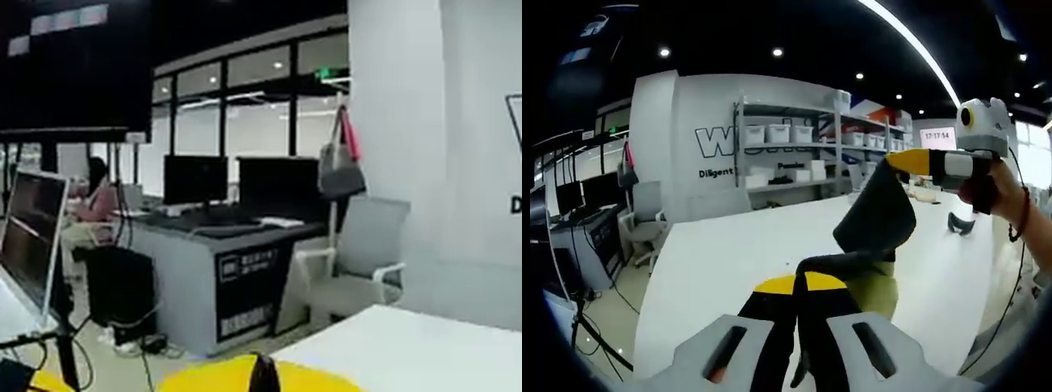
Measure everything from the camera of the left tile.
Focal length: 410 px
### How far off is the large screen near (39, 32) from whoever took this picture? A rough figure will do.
0.6 m

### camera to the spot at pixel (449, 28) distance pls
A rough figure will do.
2.3 m

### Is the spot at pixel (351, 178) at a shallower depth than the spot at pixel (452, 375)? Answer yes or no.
No

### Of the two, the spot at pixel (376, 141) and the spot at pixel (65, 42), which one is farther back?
The spot at pixel (376, 141)

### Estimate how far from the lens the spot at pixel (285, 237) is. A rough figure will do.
2.5 m

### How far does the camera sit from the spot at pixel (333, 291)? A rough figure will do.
2.2 m

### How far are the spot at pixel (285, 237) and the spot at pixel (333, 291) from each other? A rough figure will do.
0.5 m

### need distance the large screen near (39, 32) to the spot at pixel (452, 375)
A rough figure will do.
1.0 m

